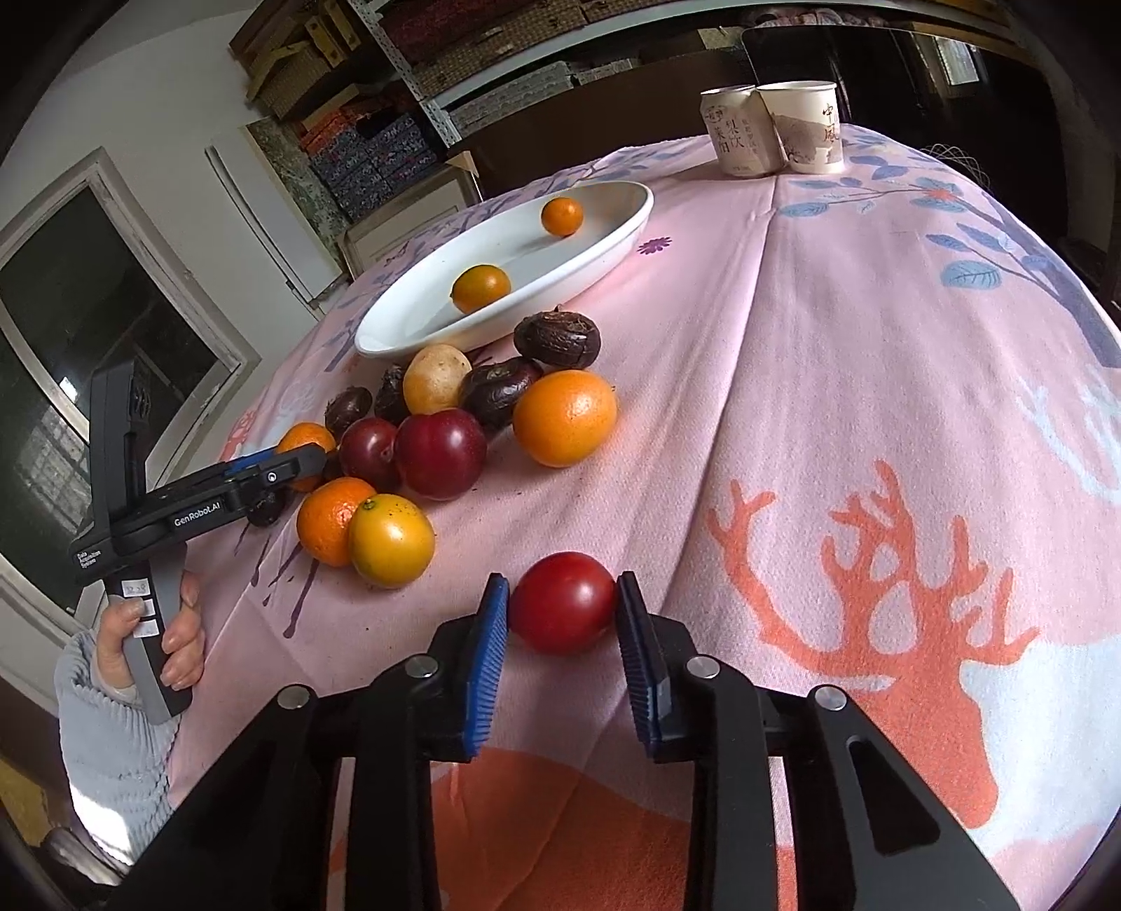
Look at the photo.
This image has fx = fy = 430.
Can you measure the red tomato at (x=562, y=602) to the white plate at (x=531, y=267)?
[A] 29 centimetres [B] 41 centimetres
A
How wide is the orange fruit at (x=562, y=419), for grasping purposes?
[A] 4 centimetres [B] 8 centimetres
A
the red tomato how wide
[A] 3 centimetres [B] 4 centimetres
A
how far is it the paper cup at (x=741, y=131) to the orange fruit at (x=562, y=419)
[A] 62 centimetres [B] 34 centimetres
B
